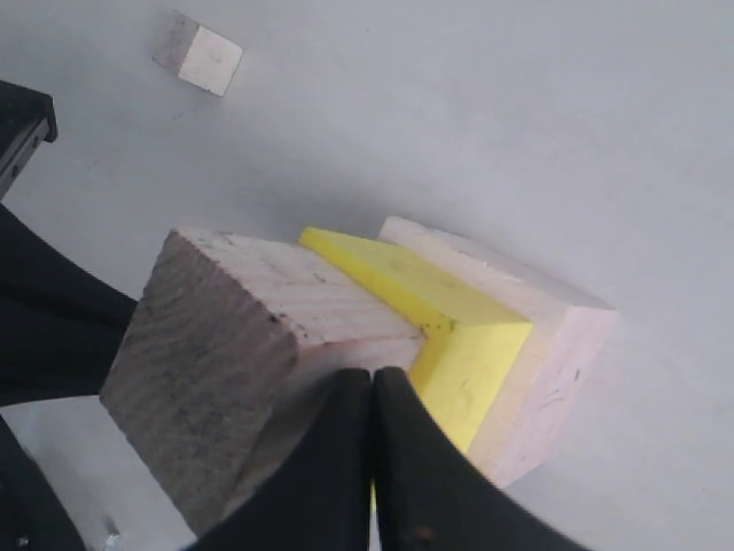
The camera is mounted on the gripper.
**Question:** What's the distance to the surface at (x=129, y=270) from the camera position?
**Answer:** 0.477 m

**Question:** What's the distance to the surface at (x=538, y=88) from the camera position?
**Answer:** 0.287 m

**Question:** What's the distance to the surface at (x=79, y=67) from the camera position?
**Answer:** 0.562 m

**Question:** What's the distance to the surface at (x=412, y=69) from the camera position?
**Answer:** 0.333 m

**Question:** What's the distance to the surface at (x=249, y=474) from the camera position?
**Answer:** 0.116 m

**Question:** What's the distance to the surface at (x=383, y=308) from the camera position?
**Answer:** 0.151 m

